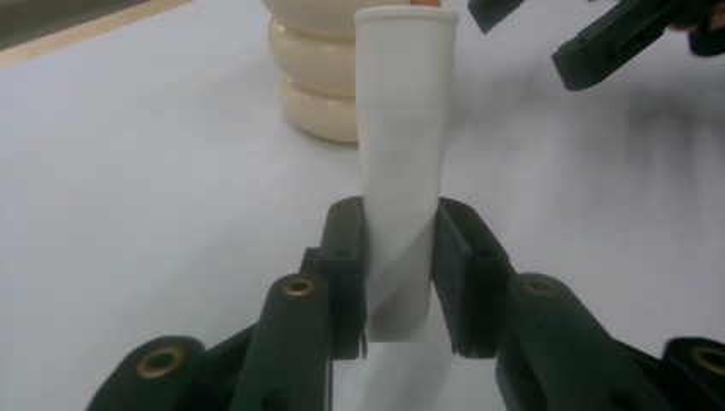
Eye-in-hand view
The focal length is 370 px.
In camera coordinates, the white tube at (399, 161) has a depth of 0.087 meters.
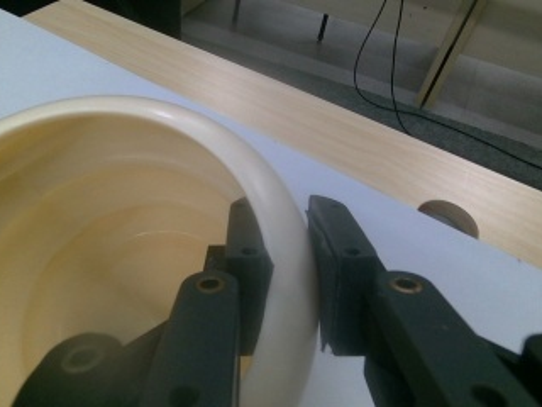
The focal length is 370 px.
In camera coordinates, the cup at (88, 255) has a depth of 0.167 meters.
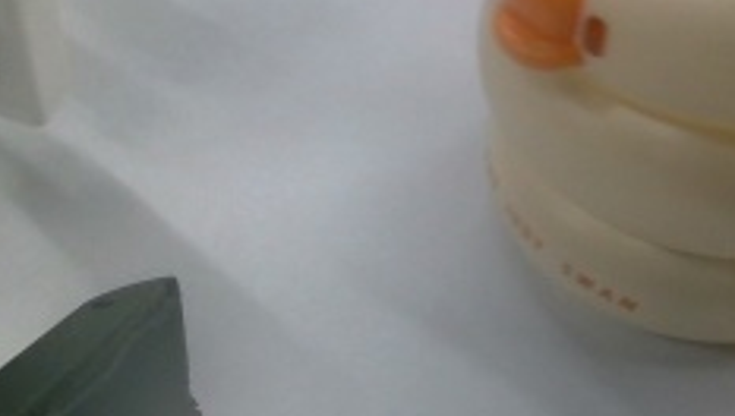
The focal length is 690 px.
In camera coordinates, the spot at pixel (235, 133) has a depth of 0.217 meters.
